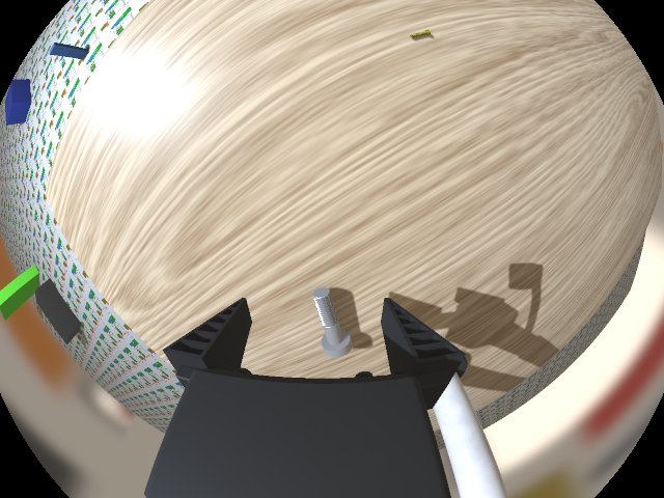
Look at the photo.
[INFO] gripper-frame offset to the bolt at (331,326): Right 0.9 cm, down 7.2 cm, forward 6.6 cm.
[INFO] gripper-frame offset to the bolt at (420,33): Right 8.2 cm, up 18.9 cm, forward 8.5 cm.
[INFO] gripper-frame offset to the spot at (371,68): Right 4.1 cm, up 14.7 cm, forward 8.7 cm.
[INFO] finger-to-spot at (317,360) gap: 17.5 cm.
[INFO] the spot at (244,260) left or right of hand: Left.
[INFO] fingers to the spot at (244,260) forward along the tool axis: 8.6 cm.
